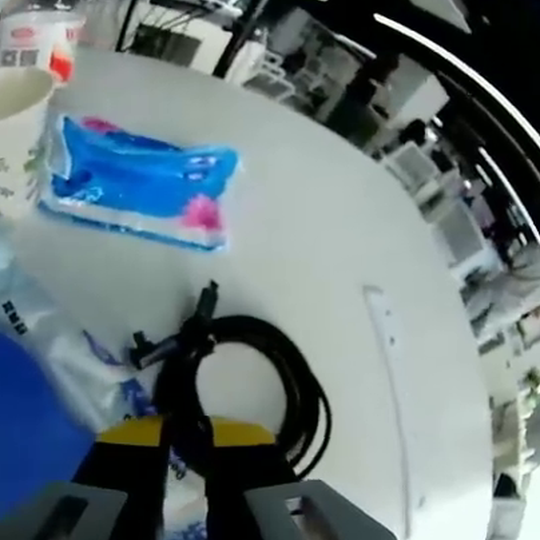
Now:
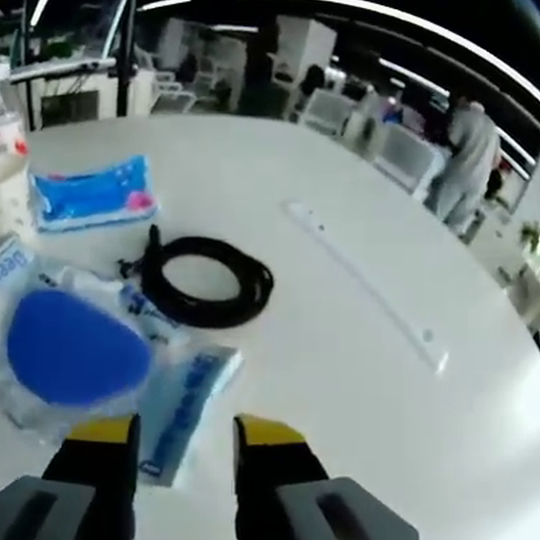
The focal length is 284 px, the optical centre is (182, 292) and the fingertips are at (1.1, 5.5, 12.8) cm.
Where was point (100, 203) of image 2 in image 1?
[147, 196]
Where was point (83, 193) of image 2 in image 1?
[129, 168]
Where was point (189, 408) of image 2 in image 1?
out of view
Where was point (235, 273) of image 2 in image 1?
[287, 391]
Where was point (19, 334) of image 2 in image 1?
out of view
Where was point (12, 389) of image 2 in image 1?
out of view
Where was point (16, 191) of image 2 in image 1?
[8, 146]
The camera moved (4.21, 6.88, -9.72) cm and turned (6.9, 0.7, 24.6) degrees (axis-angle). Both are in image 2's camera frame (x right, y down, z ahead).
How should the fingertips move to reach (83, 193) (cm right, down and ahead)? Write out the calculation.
Same point in image 1: (129, 168)
Lens distortion: too large to triangulate
Depth: about 28.1 cm
Right of the camera: about -10.8 cm
Down from the camera: about -10.7 cm
From the fingertips = (right, down, depth) - fingertips = (-10.8, -10.7, 28.1) - (1.1, 5.5, 12.8) = (-11.9, -16.2, 15.3) cm
Would closing now pinch that exact spot? no
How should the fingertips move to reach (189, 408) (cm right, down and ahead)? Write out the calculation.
Same point in image 1: out of view, so can't triangulate
Depth: about 15.4 cm
Right of the camera: about 0.4 cm
Down from the camera: about 6.7 cm
From the fingertips = (right, down, depth) - fingertips = (0.4, 6.7, 15.4) - (1.1, 5.5, 12.8) = (-0.7, 1.2, 2.6) cm
Would closing now pinch that exact spot? no
